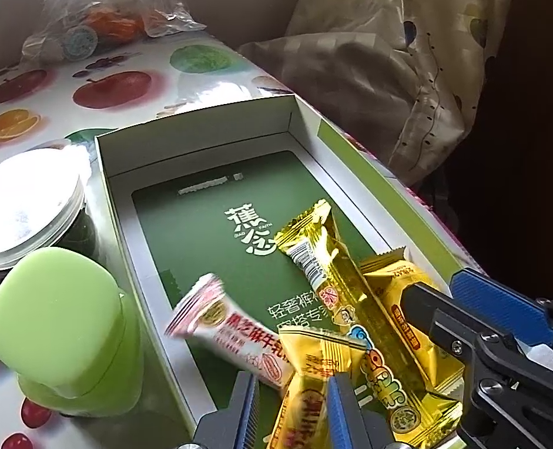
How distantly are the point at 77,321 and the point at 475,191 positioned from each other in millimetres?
868

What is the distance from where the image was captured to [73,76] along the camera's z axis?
1.138 ft

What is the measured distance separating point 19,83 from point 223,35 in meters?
0.38

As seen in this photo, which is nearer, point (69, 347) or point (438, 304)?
point (69, 347)

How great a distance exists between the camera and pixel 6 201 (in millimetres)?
133

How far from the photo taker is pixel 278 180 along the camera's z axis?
0.796 ft

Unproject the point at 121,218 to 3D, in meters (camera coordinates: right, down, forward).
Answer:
(-0.094, -0.006, 0.206)

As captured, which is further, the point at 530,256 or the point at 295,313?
the point at 530,256

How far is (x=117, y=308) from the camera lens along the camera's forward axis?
0.11m

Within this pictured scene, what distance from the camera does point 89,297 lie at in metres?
0.11

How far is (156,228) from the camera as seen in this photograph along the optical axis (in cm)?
20.4

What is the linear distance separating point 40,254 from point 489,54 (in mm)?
654

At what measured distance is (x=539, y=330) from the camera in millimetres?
118

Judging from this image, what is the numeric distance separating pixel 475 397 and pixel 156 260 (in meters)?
0.17

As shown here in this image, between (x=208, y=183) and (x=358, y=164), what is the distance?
0.315 feet

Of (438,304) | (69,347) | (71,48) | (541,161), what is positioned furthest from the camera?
(541,161)

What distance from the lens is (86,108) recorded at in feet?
0.97

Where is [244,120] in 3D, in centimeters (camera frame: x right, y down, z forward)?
(-2.3, -7.6, 25.5)

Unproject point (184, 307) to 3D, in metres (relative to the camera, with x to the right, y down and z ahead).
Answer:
(-0.042, 0.036, 0.156)

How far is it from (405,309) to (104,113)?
289mm

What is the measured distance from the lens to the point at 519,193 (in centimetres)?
70.6

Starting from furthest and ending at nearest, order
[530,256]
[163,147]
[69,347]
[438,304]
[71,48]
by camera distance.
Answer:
[530,256] → [71,48] → [163,147] → [438,304] → [69,347]

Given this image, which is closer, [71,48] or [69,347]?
[69,347]
